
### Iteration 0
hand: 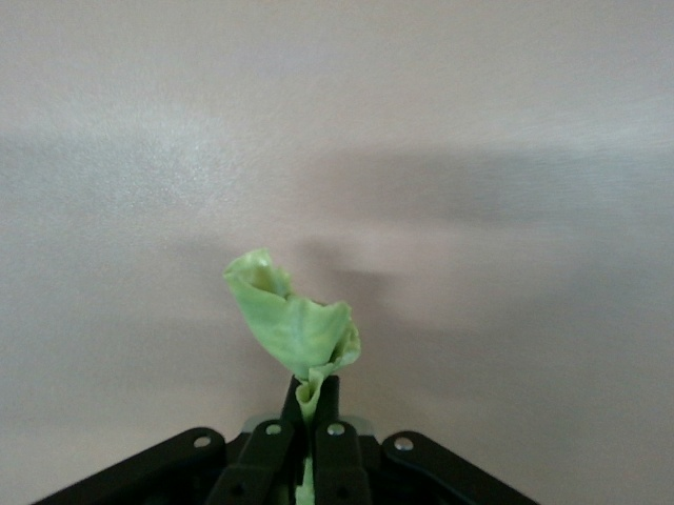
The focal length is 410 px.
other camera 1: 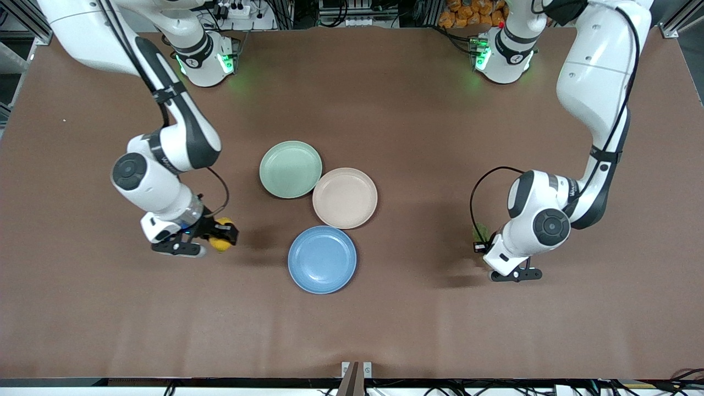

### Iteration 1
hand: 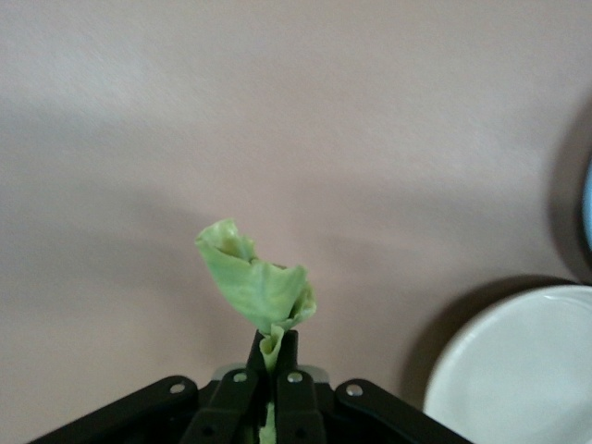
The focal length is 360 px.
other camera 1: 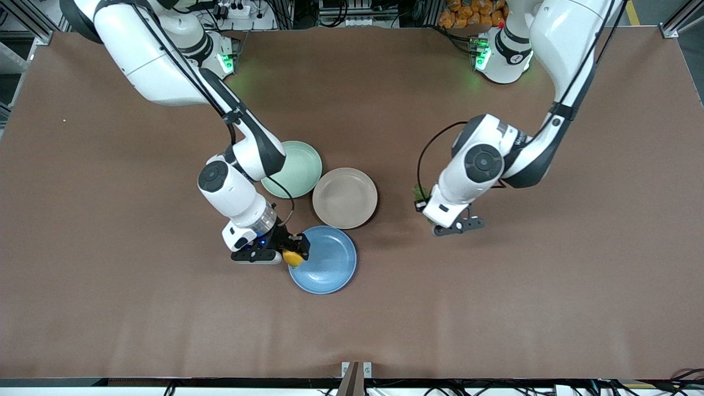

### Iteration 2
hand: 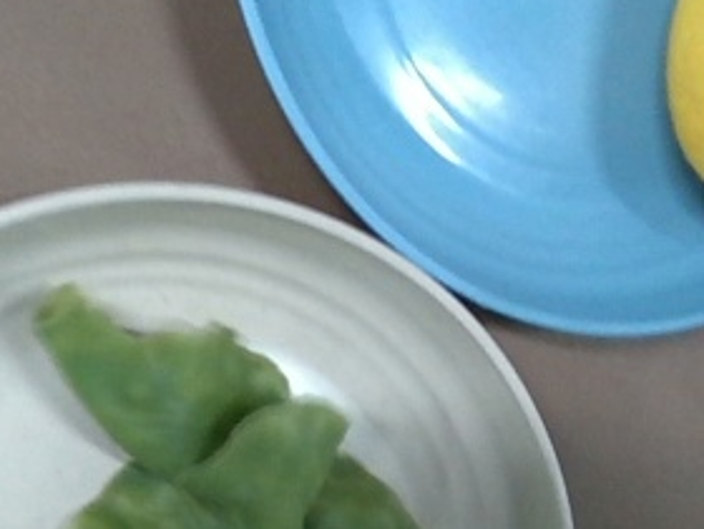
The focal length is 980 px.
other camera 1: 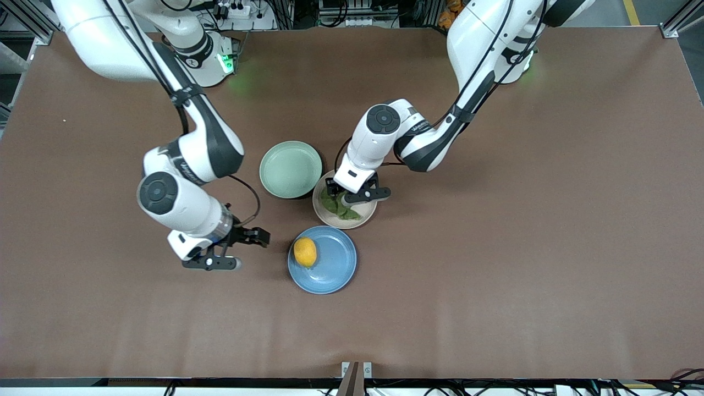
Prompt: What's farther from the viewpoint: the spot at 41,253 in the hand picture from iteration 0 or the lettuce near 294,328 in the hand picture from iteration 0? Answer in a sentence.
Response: Depth comparison of the spot at 41,253 in the hand picture from iteration 0 and the lettuce near 294,328 in the hand picture from iteration 0: the farther is the spot at 41,253 in the hand picture from iteration 0.

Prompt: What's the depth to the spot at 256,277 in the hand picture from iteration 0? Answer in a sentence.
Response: The spot at 256,277 in the hand picture from iteration 0 appears at a camera distance of 5.3 inches.

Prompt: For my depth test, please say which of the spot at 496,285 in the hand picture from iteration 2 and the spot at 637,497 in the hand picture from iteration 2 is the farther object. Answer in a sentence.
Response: Of the spot at 496,285 in the hand picture from iteration 2 and the spot at 637,497 in the hand picture from iteration 2, the one sitting further away is the spot at 637,497 in the hand picture from iteration 2.

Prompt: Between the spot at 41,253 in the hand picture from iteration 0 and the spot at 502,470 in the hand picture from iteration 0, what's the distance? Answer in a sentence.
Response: The spot at 41,253 in the hand picture from iteration 0 and the spot at 502,470 in the hand picture from iteration 0 are 9.9 inches apart.

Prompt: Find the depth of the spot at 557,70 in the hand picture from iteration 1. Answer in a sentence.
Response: The spot at 557,70 in the hand picture from iteration 1 is at a depth of 9.7 inches.

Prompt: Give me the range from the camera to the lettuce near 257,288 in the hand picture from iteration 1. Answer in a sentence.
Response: The lettuce near 257,288 in the hand picture from iteration 1 has a depth from the camera of 5.3 inches.

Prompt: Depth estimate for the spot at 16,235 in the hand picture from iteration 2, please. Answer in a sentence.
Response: Looking through the camera, the spot at 16,235 in the hand picture from iteration 2 is about 7.5 inches away.

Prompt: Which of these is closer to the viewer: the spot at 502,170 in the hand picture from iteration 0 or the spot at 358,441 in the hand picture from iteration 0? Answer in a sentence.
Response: In the depth comparison of the spot at 502,170 in the hand picture from iteration 0 and the spot at 358,441 in the hand picture from iteration 0, the closer one is the spot at 358,441 in the hand picture from iteration 0.

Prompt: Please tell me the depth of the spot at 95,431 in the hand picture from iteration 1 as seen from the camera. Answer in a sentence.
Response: The z-distance from the camera to the spot at 95,431 in the hand picture from iteration 1 is 3.7 inches.

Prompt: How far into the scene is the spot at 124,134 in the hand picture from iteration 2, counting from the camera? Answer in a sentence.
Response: In camera coordinates, the spot at 124,134 in the hand picture from iteration 2 has a depth of 8.7 inches.

